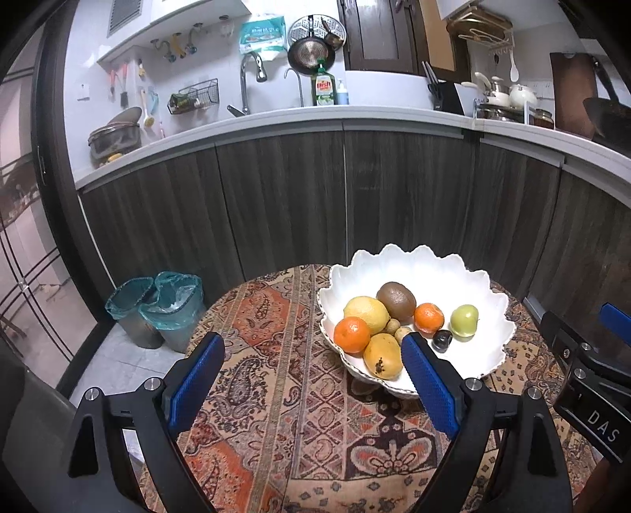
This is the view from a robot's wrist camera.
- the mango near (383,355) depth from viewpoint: 10.1 inches.
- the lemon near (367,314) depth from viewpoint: 12.2 inches.
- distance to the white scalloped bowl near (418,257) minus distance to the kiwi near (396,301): 3.1 inches.
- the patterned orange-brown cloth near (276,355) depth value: 12.8 inches.
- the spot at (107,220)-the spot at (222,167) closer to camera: The spot at (222,167).
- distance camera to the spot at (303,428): 9.1 inches.
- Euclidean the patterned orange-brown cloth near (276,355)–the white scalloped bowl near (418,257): 11.5 inches.
